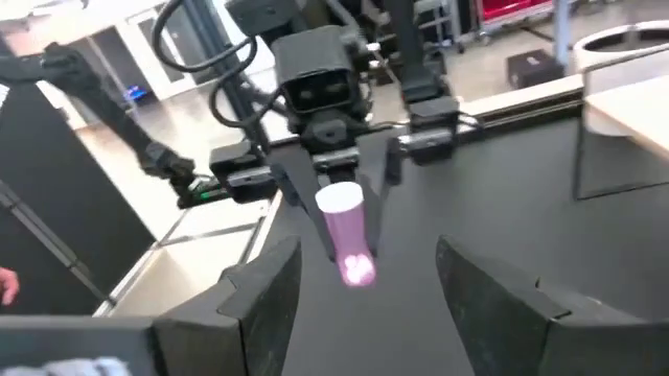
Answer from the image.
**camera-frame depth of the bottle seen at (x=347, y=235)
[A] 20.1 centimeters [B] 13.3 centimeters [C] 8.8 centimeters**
A

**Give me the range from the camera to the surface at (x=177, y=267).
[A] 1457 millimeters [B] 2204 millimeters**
B

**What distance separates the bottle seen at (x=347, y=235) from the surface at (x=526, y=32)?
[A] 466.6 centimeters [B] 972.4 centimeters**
A

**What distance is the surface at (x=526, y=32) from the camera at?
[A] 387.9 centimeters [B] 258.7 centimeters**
A

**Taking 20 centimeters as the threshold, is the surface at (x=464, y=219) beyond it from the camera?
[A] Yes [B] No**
A

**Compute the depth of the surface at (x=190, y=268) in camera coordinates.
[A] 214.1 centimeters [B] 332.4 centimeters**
A

